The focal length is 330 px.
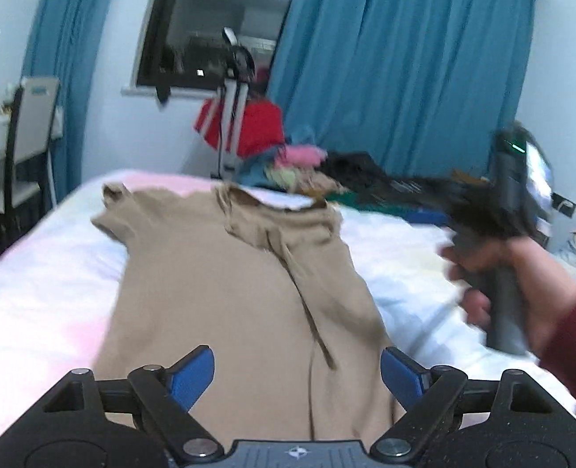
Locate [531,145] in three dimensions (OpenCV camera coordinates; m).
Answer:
(0.203, -0.082, 0.217)

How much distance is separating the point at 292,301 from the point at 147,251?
0.226 meters

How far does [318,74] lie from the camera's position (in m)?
1.676

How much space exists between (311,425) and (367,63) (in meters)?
1.894

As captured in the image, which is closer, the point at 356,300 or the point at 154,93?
the point at 356,300

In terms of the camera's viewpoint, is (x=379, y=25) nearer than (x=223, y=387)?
No

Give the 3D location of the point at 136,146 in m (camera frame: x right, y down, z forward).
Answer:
(-0.879, -0.525, 1.747)

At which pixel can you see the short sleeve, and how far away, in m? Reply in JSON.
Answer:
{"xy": [112, 218], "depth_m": 0.504}

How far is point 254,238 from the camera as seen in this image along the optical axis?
1.895 feet

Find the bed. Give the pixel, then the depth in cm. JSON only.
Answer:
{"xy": [21, 318], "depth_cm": 27.6}

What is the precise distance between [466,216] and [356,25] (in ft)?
5.745

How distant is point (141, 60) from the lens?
5.363 feet

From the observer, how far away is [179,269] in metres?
0.444

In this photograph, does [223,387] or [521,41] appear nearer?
[223,387]

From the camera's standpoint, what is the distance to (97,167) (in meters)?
1.737

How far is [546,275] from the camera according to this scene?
20.3 centimetres

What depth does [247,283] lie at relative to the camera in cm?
45.3

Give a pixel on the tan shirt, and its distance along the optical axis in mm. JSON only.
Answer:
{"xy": [229, 300], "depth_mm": 409}

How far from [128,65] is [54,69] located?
46.7 cm

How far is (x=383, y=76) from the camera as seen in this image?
172.8 cm
